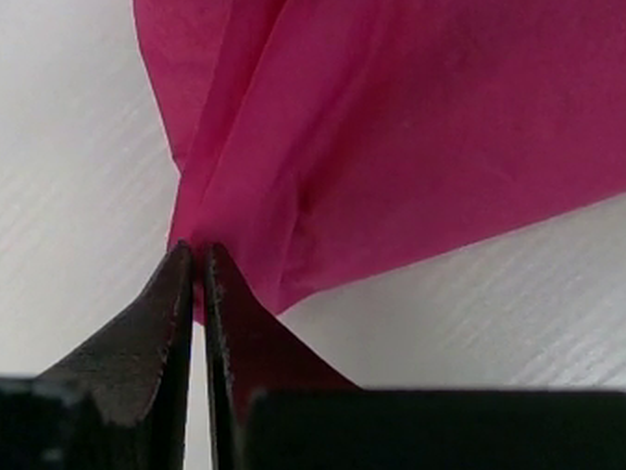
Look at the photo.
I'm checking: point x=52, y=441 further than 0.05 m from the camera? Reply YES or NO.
NO
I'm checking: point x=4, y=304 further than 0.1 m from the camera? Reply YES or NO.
YES
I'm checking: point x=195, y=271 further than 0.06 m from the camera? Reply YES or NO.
YES
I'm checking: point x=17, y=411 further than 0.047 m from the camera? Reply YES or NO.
NO
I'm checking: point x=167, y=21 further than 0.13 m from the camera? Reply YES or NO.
YES
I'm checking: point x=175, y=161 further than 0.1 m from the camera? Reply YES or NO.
YES
